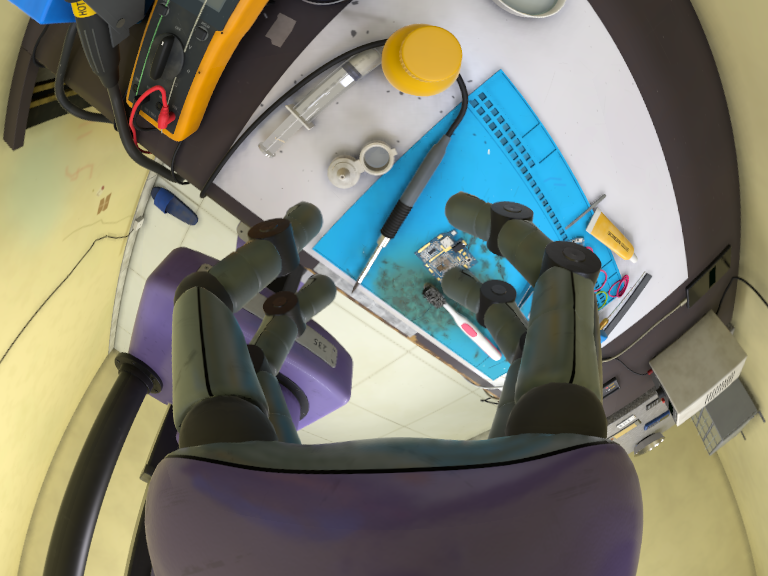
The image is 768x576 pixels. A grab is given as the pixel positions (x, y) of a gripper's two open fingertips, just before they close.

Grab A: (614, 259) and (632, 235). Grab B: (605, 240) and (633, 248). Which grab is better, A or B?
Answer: A

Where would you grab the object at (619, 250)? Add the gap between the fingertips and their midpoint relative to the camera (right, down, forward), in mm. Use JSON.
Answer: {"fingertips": [[603, 253], [624, 223]], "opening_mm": 48, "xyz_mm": [288, -62, 308]}

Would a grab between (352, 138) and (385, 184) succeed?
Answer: Yes

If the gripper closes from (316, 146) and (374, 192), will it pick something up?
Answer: Yes

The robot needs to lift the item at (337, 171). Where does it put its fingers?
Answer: [[321, 184], [403, 140]]

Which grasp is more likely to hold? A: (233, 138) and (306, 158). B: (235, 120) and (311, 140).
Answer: B

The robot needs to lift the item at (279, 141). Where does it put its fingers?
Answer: [[260, 99], [297, 148]]

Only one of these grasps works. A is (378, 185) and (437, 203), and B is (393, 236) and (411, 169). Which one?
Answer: A

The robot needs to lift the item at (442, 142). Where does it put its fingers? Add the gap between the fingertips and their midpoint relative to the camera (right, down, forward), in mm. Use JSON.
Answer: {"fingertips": [[389, 188], [425, 203]], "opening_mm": 38, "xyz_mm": [22, -88, 285]}

